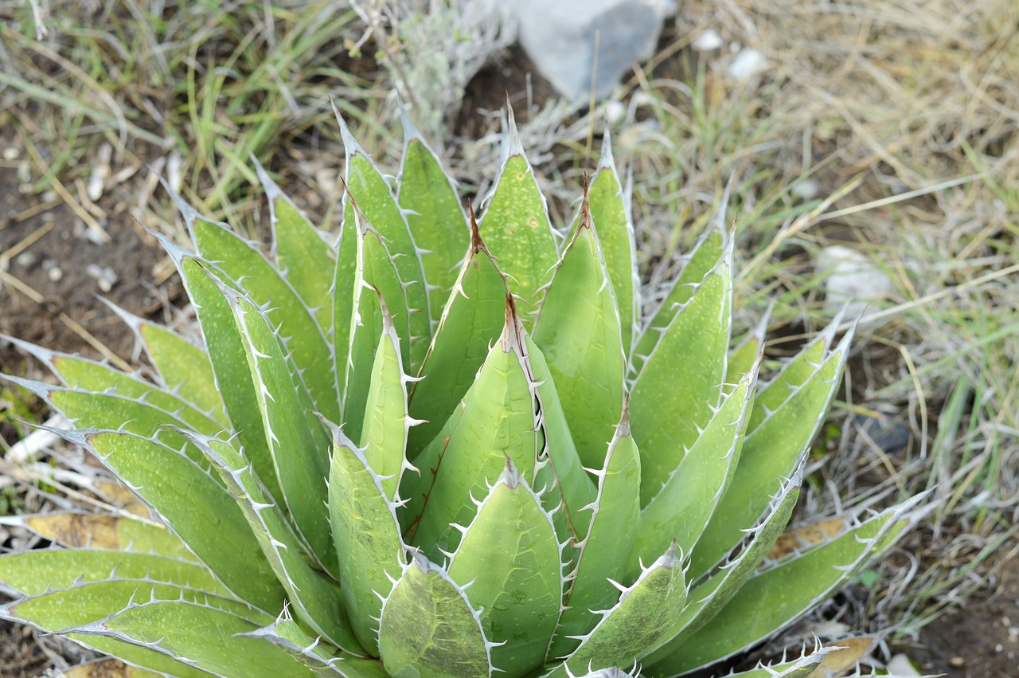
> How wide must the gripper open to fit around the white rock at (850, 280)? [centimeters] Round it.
6 cm
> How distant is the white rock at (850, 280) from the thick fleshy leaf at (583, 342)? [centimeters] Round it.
49 cm
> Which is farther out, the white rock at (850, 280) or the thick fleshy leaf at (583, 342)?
the white rock
